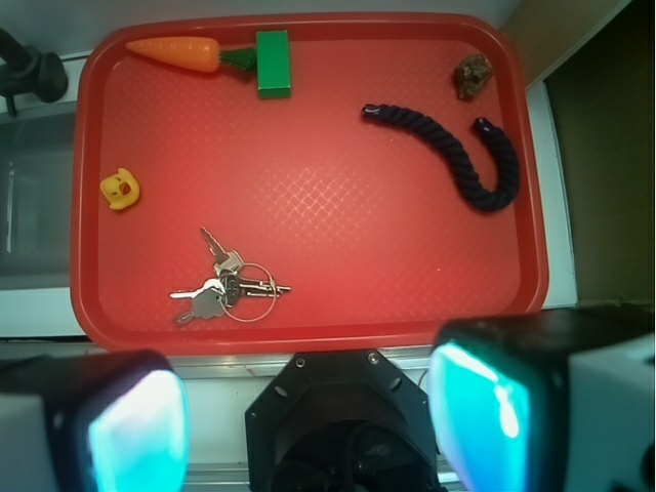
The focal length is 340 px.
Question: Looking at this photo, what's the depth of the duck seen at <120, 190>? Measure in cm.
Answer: approx. 28 cm

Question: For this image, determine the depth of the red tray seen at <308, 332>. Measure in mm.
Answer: approx. 278 mm

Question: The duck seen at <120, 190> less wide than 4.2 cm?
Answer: yep

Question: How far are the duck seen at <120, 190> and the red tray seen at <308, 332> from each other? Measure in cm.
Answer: approx. 20 cm

